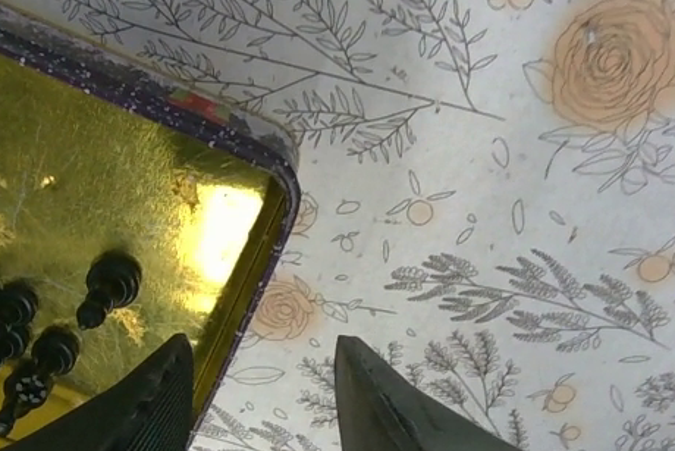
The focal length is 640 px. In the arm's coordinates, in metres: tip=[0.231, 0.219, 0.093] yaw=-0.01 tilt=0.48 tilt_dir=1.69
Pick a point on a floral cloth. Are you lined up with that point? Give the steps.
Floral cloth: at (571, 87)
Going straight down, the gripper lands at: (274, 286)
Error right in the picture ≈ 0.095 m
Error up in the picture ≈ 0.050 m
Picture right, in the arm's axes = (cos(yaw), sin(yaw)) = (cos(-0.01), sin(-0.01)) = (1.000, -0.010)
Picture up, in the arm's axes = (-sin(yaw), cos(yaw)) = (0.010, 1.000)
Move = error right · picture right + error up · picture up = 0.095 · (1.000, -0.010) + 0.050 · (0.010, 1.000) = (0.096, 0.049) m
Goal = tip + move = (0.231, 0.219) + (0.096, 0.049) = (0.327, 0.268) m
Distance to move = √(0.096² + 0.049²) = 0.108 m
Lined up (within 0.02 m)? 0.108 ≥ 0.02, so no
